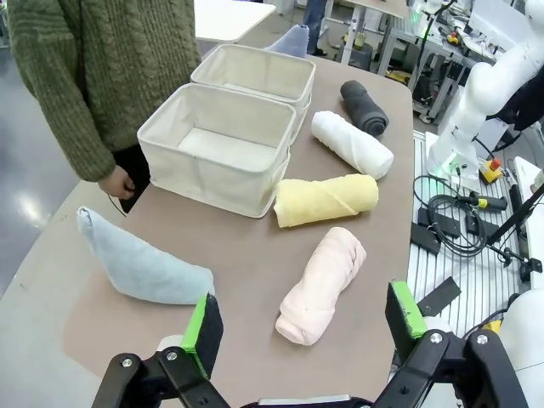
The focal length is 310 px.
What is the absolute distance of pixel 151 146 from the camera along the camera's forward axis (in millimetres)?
553

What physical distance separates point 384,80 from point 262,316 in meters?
0.95

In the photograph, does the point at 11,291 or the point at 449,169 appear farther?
the point at 11,291

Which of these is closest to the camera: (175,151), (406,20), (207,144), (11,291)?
(175,151)

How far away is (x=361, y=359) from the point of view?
485 millimetres

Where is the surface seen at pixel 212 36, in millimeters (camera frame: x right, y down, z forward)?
(-245, -720, 1150)

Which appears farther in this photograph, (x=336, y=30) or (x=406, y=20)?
(x=336, y=30)

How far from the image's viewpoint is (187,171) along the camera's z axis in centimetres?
58.2

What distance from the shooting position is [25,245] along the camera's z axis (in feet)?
4.73

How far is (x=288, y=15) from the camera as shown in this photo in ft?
12.27

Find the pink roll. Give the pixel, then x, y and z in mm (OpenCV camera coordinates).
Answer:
(321, 286), at (81, 126, 478)

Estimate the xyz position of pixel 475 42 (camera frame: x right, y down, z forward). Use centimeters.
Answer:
(168.1, -134.9, 186.4)

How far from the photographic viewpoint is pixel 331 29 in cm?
367.4

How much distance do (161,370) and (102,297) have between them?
1.689ft

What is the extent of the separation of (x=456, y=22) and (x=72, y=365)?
4.10m

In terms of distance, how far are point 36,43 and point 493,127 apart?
273.0cm

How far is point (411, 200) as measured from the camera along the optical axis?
703 millimetres

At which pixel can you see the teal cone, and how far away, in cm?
(139, 268), 43.2 cm

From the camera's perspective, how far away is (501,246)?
0.80 meters
